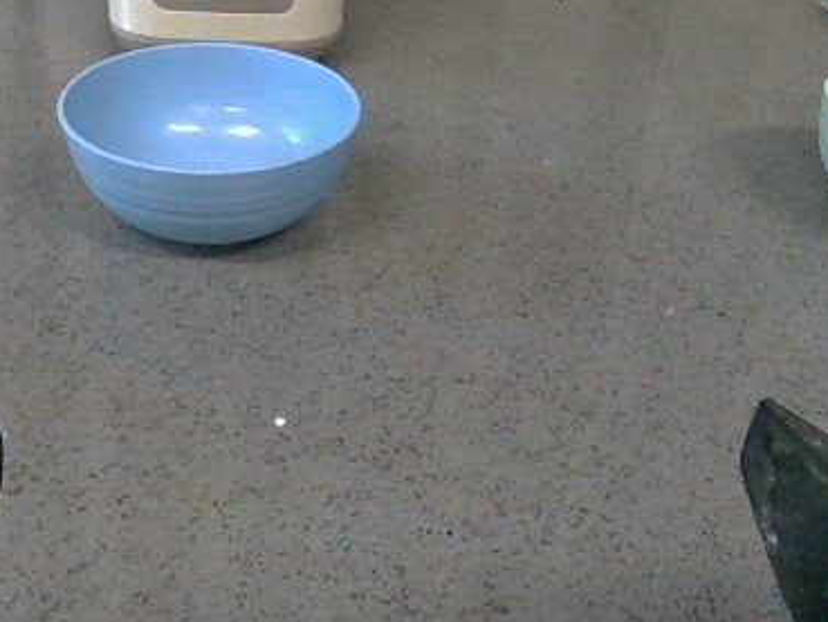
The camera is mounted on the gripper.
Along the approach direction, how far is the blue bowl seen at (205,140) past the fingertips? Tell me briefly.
Something like 36.0 cm.
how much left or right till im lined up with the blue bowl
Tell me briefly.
Probably 4.9 cm to the left.
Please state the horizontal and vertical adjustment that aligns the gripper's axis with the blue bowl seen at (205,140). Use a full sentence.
It's 4.9 cm to the left and 12.1 cm down in the gripper's frame.
